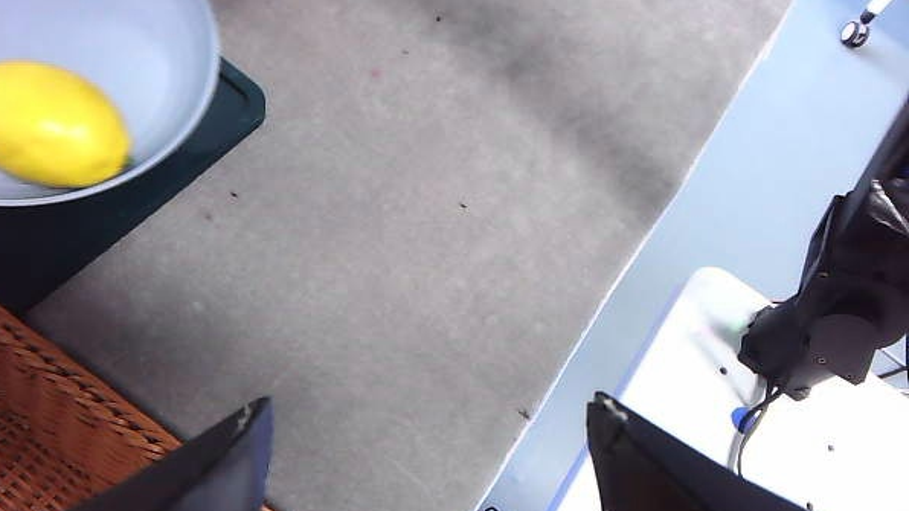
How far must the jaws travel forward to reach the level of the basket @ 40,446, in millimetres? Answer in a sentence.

Moving straight along its axis, the tool tip reaches the level of the basket @ 40,446 after 207 mm.

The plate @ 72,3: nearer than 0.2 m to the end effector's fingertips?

no

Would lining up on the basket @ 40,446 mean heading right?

no

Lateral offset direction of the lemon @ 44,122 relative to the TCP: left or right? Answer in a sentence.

Horizontally, the lemon @ 44,122 is offset from the gripper to the left.

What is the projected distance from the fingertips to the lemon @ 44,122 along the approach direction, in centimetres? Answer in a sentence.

Projected onto the approach axis, the distance from the fingertips to the lemon @ 44,122 comes to 25.1 cm.

